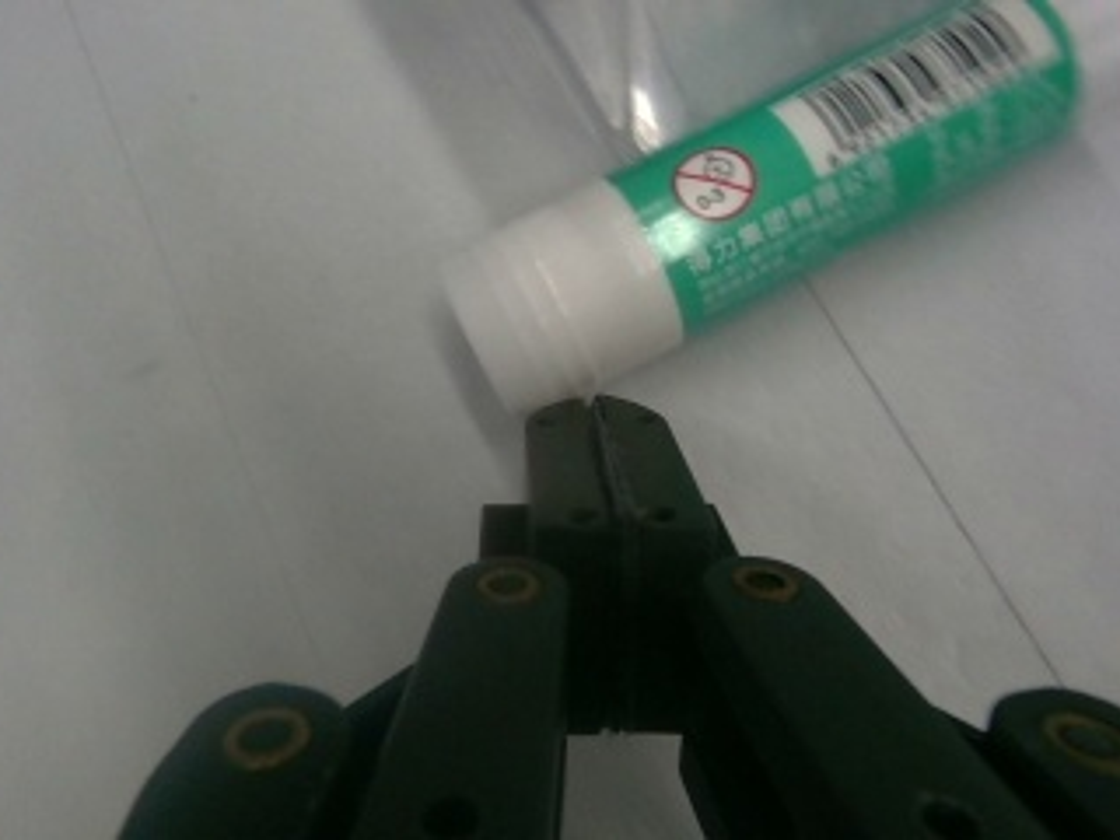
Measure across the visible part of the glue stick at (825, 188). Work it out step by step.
Actual size ≈ 2.4 cm
Endpoints: (777, 91), (852, 241)
Size in the image = √((852 - 777)² + (241 - 91)²) = 168 px
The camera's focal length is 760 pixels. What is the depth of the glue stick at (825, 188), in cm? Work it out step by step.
Depth = focal length · actual size / size in the image = 760 · 2.4 / 168 = 10.9 cm
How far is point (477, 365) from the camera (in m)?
0.120
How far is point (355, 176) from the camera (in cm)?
13.0
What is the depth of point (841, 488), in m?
0.108
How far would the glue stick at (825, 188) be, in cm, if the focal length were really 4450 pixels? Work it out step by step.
Depth = focal length · actual size / size in the image = 4450 · 2.4 / 168 = 63.6 cm
